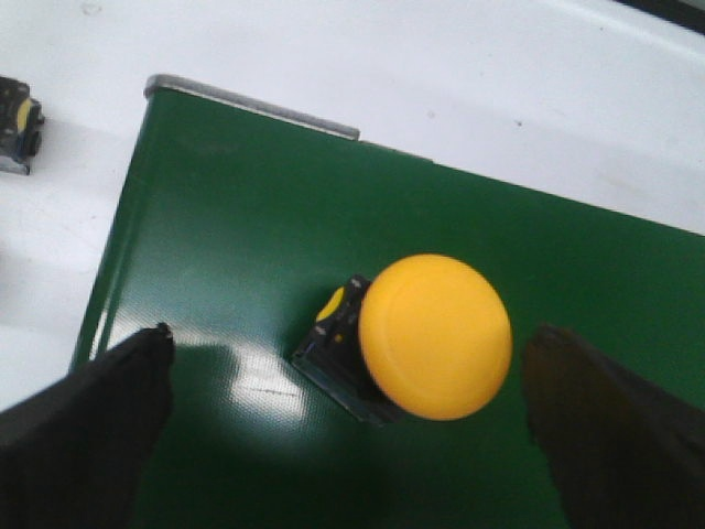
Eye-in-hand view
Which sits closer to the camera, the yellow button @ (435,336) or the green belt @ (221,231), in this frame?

The yellow button.

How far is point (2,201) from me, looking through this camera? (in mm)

238 mm.

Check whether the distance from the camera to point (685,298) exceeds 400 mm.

Nope.

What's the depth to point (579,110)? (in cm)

32.9 cm.

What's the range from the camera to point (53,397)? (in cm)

7.5 cm.

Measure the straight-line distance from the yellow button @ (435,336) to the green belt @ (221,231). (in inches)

3.8 in.

